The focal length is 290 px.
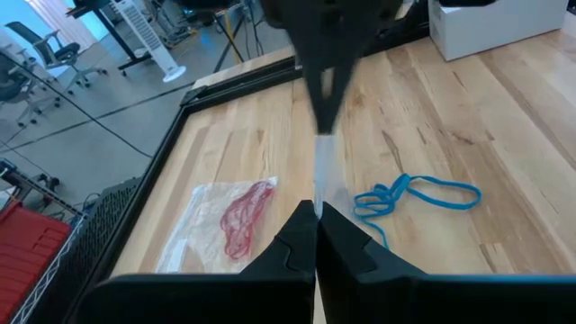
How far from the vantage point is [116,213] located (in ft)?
2.646

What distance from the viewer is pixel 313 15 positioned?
0.420 feet

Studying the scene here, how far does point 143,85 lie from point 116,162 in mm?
1637

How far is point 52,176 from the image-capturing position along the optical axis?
2.777 m

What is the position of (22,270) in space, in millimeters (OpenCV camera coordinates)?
(-936, 369, 1011)

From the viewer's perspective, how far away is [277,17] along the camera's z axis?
13.6 cm

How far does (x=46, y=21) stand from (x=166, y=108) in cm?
297.6

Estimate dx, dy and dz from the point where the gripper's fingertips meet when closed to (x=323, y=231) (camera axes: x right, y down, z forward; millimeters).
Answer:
(-1, 0, -27)

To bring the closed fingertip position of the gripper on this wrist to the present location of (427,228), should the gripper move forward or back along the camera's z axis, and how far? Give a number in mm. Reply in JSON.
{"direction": "forward", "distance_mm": 186}

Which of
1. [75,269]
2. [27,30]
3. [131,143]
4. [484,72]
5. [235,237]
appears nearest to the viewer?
[235,237]

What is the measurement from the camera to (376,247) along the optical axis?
69mm

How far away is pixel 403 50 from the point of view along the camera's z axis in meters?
0.534

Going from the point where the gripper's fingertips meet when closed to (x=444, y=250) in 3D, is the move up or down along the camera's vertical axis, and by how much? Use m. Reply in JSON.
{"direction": "down", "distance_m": 0.062}

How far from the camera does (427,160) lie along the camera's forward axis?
1.158 feet

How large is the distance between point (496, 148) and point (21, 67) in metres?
5.681

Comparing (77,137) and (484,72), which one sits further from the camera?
(77,137)

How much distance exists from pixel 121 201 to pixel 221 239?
60.2 cm

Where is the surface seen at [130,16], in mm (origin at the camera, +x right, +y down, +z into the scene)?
(-1629, -1515, 2949)

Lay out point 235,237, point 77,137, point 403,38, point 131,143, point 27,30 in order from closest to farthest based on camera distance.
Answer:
1. point 235,237
2. point 403,38
3. point 131,143
4. point 77,137
5. point 27,30

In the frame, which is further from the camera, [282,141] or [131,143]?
[131,143]

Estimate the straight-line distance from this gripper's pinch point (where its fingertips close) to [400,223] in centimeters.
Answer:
23.2

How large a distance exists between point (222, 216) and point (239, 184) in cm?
6.0

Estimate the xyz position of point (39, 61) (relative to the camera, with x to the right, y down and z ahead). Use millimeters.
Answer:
(-3698, -1521, 4248)

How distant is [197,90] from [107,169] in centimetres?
218.6

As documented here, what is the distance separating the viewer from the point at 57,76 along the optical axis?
4.415 m

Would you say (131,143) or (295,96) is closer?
(295,96)

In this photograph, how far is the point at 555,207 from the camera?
26.3cm
